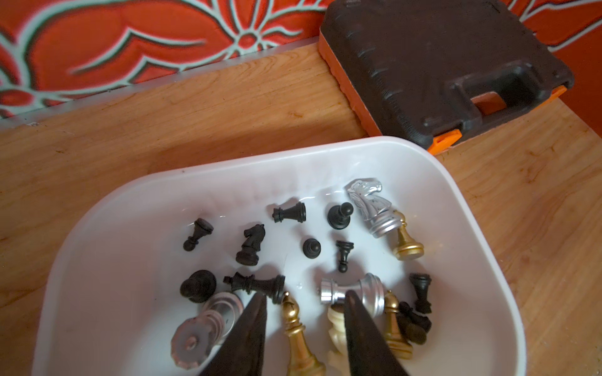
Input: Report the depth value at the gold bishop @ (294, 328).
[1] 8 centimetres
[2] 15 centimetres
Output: [2] 15 centimetres
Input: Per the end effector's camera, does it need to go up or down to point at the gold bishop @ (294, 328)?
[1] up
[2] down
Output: [2] down
